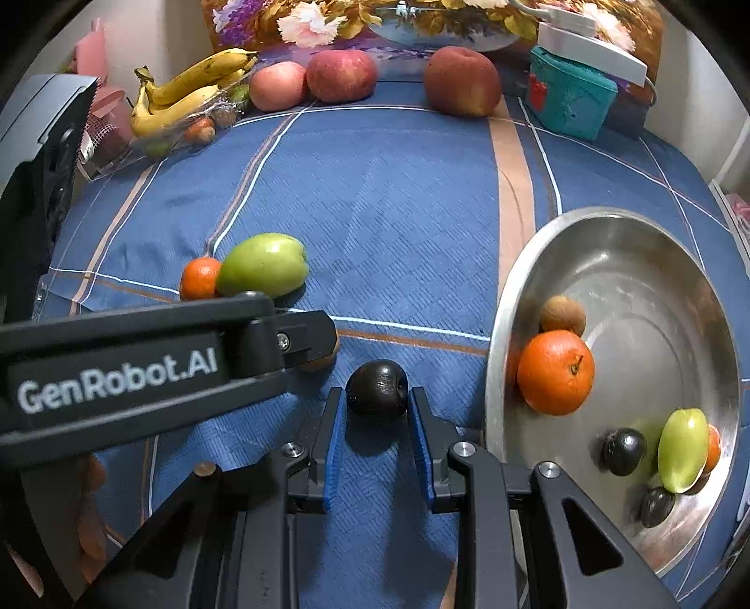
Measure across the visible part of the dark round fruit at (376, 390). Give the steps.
Physical span ≈ 2.7 cm
Opposite edges: (373, 360), (380, 422)
Span in the image = √((380 − 373)² + (422 − 360)²) = 62 px
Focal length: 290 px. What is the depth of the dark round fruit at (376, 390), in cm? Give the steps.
Depth = focal length × physical span / span in the image = 290 × 2.7 / 62 = 12.6 cm
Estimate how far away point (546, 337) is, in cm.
11.1
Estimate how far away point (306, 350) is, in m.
0.106
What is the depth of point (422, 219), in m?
0.166
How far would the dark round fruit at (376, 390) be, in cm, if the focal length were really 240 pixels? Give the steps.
Depth = focal length × physical span / span in the image = 240 × 2.7 / 62 = 10.5 cm
